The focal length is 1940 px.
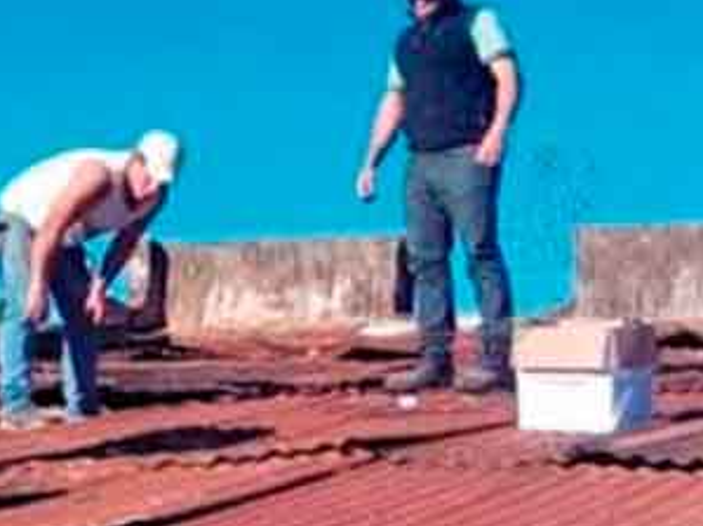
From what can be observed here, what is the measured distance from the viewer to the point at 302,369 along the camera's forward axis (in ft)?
29.0

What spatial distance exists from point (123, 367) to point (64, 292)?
2.58 metres

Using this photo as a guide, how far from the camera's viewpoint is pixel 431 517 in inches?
169

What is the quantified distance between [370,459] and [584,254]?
7371 mm

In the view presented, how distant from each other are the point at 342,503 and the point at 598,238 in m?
8.13

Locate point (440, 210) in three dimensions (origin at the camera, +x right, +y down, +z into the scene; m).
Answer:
(0.33, -0.19, 7.14)

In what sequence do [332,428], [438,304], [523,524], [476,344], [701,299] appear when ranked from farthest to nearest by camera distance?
[701,299]
[476,344]
[438,304]
[332,428]
[523,524]

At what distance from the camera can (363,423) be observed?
621 cm

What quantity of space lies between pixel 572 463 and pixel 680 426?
0.76 meters

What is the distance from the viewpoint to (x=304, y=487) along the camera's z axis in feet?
15.9

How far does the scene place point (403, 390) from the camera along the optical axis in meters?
7.27

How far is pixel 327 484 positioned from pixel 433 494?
0.36 m

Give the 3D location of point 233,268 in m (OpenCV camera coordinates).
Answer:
(-0.74, 0.04, 12.27)

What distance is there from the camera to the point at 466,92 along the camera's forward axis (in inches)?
276

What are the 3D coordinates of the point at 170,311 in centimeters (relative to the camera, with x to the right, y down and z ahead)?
(-116, 31, 1237)

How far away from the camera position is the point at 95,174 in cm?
674

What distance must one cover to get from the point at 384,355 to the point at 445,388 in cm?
216

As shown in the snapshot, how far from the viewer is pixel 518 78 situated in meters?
6.98

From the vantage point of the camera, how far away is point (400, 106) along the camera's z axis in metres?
7.28

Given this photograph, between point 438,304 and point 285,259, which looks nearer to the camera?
point 438,304

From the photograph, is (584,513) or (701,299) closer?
(584,513)

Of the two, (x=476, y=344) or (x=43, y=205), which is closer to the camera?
(x=43, y=205)

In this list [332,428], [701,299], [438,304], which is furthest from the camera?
[701,299]
